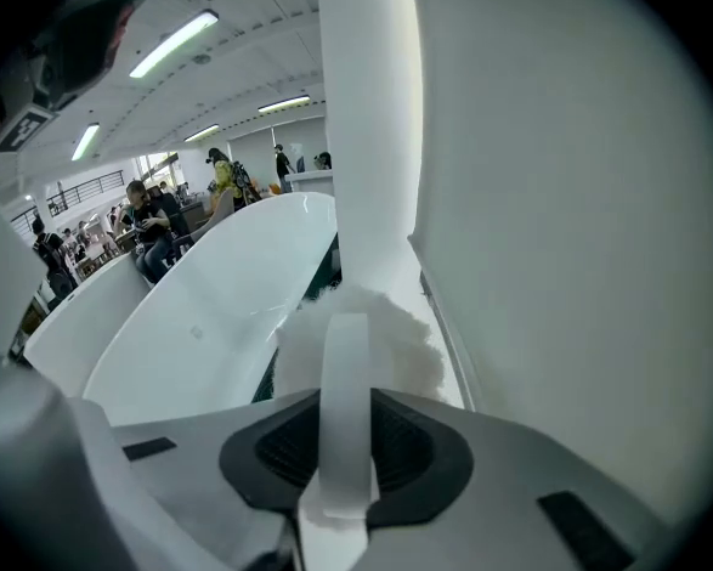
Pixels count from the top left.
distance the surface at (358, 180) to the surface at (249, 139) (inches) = 271.6
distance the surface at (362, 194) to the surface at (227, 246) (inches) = 28.9
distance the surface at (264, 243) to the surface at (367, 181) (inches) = 26.4
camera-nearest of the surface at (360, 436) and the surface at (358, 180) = surface at (360, 436)
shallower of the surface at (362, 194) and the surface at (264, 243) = surface at (362, 194)
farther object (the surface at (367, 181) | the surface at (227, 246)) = surface at (227, 246)
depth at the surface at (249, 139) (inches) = 173.4
